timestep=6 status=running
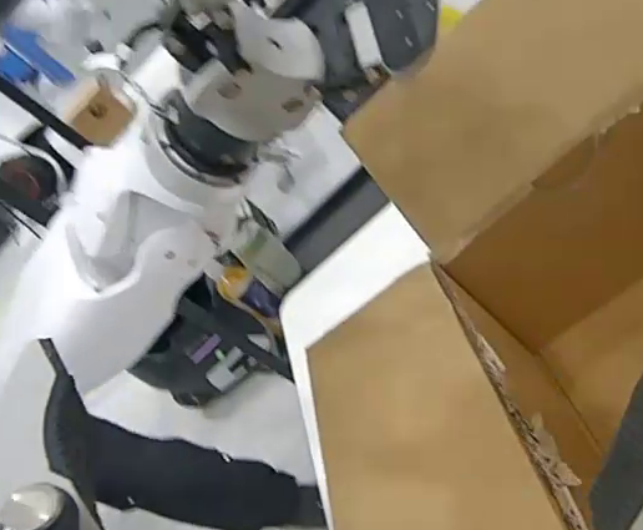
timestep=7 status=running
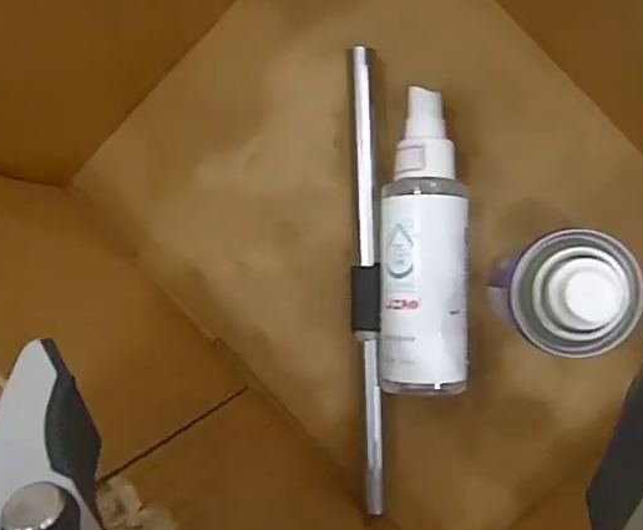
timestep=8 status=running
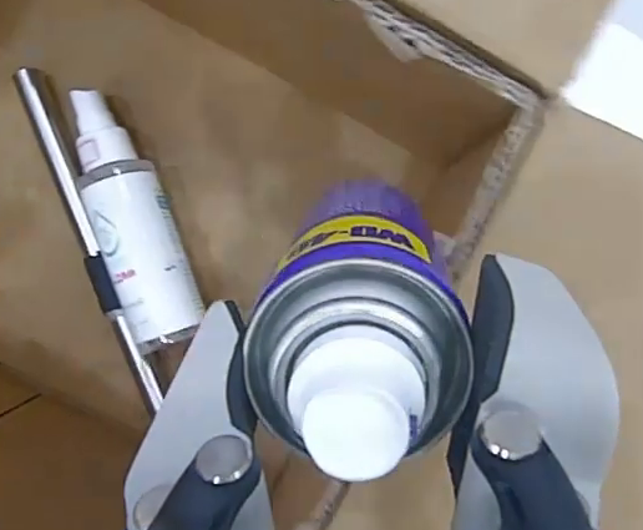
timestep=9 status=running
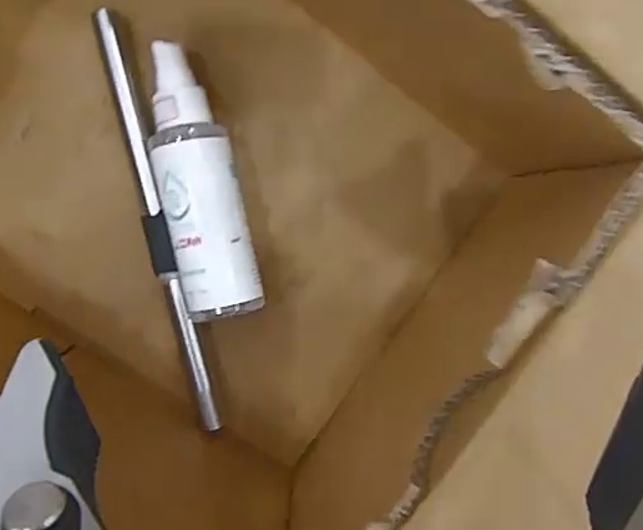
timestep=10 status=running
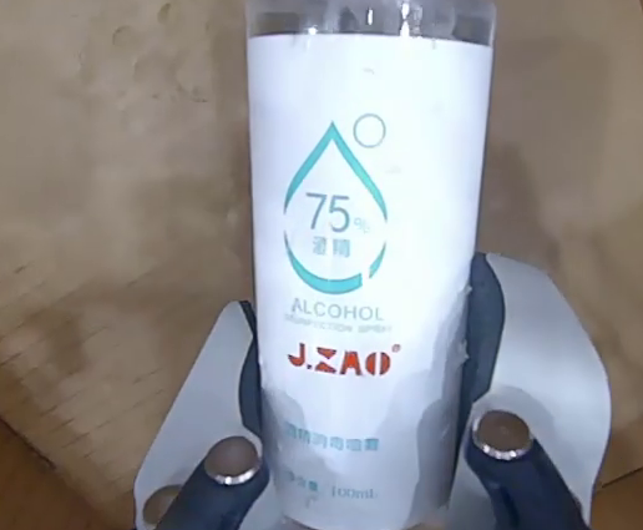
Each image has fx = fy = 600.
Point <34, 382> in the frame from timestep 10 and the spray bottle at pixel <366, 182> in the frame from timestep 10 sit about 0.15m from each other.
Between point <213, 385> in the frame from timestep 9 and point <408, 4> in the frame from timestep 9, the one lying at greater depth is point <213, 385> in the frame from timestep 9.
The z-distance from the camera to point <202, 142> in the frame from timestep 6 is 0.37m.
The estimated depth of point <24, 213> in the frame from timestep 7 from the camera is 0.27m.
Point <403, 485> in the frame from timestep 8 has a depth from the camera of 0.19m.
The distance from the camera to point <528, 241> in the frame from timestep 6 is 0.45m.
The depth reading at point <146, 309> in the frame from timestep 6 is 0.46m.
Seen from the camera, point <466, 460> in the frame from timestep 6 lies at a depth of 0.32m.
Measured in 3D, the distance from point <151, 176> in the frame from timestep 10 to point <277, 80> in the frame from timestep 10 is 0.09m.
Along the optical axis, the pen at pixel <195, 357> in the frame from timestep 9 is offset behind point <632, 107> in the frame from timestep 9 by 0.15m.
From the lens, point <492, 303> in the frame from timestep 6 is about 0.47m away.
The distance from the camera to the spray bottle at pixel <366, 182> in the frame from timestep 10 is 0.09m.
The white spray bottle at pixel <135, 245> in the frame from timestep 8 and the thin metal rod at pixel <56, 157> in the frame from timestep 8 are 0.07m apart.
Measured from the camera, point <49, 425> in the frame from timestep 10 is 0.20m away.
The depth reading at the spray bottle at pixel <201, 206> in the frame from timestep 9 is 0.30m.
